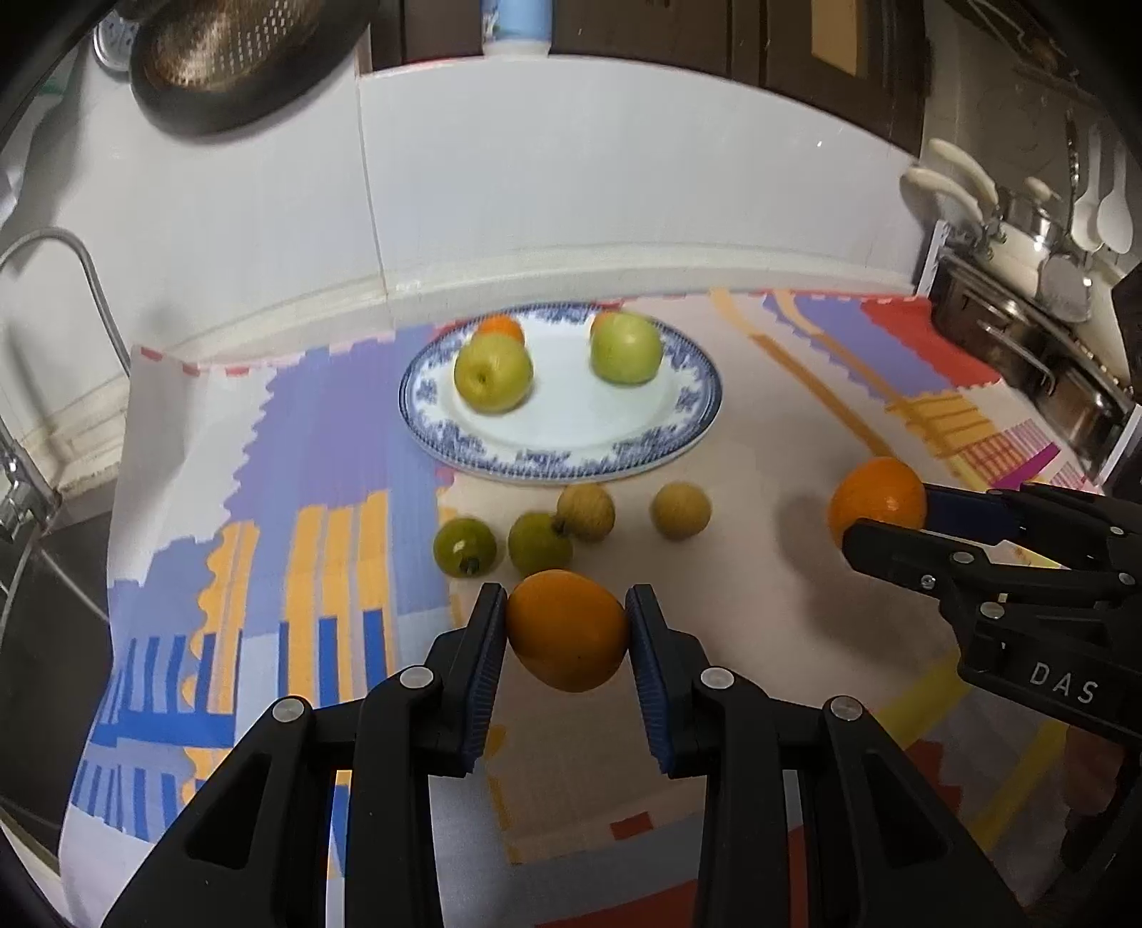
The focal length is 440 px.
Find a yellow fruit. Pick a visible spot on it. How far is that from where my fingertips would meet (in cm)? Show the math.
Where the fingertips would meet: at (565, 599), depth ~ 13.1 cm
Yellow fruit: at (679, 507), depth ~ 19.5 cm
Forward = object depth - fingertip depth = 19.5 - 13.1 = 6.4 cm
Right of the fingertips ~ 5.2 cm
Down from the fingertips ~ -2.5 cm
Straight-line distance = sqrt(forward**2 + right**2 + down**2) = sqrt(6.4**2 + 5.2**2 + (-2.5)**2) = 8.6 cm
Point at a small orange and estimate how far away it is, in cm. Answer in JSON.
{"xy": [569, 632], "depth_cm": 10.0}
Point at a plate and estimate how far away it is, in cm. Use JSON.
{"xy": [577, 430], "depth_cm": 26.0}
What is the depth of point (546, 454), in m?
0.236
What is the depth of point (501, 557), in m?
0.199
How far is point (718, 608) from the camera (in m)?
0.179
